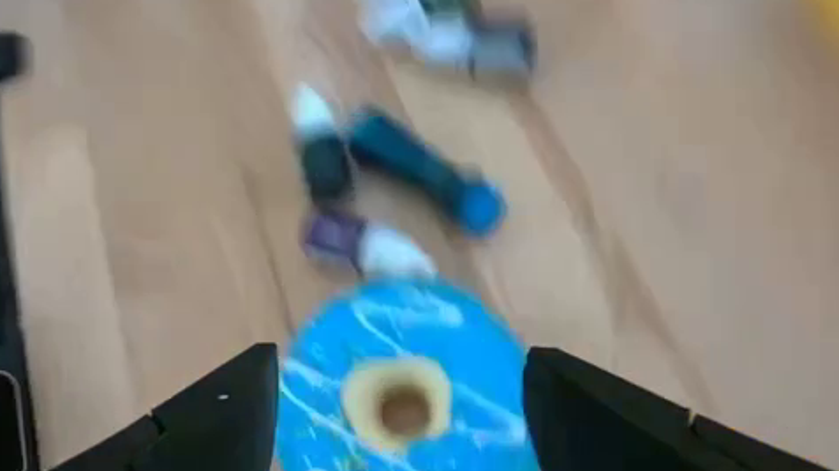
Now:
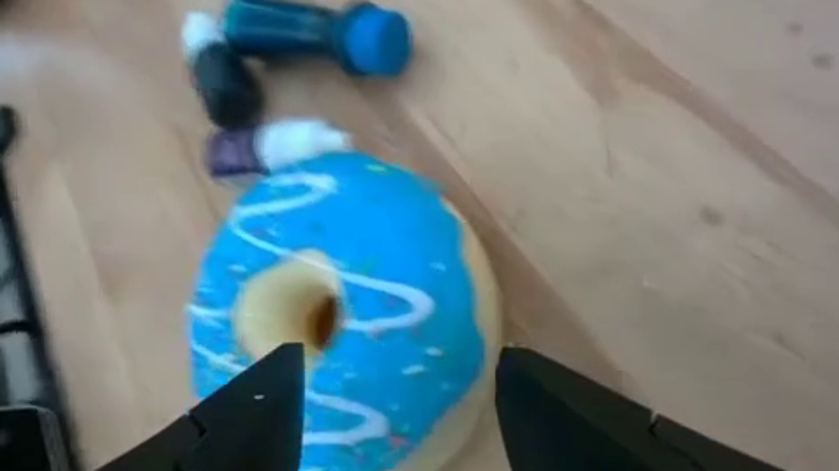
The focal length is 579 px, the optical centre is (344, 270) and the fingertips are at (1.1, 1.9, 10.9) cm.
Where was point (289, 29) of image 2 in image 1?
[415, 165]
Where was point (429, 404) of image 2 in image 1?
out of view
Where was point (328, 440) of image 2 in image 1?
out of view
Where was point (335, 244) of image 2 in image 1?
[454, 363]
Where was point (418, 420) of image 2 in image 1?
out of view
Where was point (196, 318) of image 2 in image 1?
[299, 374]
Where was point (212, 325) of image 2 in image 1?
[319, 389]
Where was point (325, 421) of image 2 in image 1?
out of view
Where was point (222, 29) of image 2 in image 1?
[345, 128]
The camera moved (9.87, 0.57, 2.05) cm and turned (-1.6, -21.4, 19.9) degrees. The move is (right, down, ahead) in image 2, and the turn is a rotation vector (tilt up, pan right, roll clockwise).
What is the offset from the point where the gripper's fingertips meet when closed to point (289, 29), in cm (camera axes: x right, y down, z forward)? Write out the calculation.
In image 1: (415, 165)
Lens distortion: small
With the camera's turn undone = (415, 165) rotated by (1.6, 21.4, -19.9) degrees = (602, 75)
Disparity in x = 602 - 289 = 313 px
Pixels from centre = 602 - 344 = 258 px
Depth = (focal length × move right - pixels from centre × move ahead) / disparity = (579 × 9.87 - 258 × 2.05) / 313 = (5714.73 - 528.9) / 313 = 5185.83 / 313 = 16.6 cm
Right of the camera = (x - centre x) × depth / focal length = (289 - 344) × 16.6 / 579 = -1.6 cm
Down from the camera = (y - centre y) × depth / focal length = (29 - 270) × 16.6 / 579 = -6.9 cm
Offset = (right, down, depth) - fingertips = (-1.6, -6.9, 16.6) - (1.1, 1.9, 10.9) = (-2.7, -8.8, 5.7) cm
Between the fingers? no
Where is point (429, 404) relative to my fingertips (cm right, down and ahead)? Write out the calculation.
In image 1: out of view, so can't triangulate
Depth by eye ≈ 11.4 cm
Right of the camera = (x - centre x) × depth / focal length = (429 - 344) × 11.4 / 579 = 1.7 cm
Down from the camera = (y - centre y) × depth / focal length = (404 - 270) × 11.4 / 579 = 2.6 cm
Offset = (right, down, depth) - fingertips = (1.7, 2.6, 11.4) - (1.1, 1.9, 10.9) = (0.6, 0.7, 0.5) cm
Between the fingers? yes
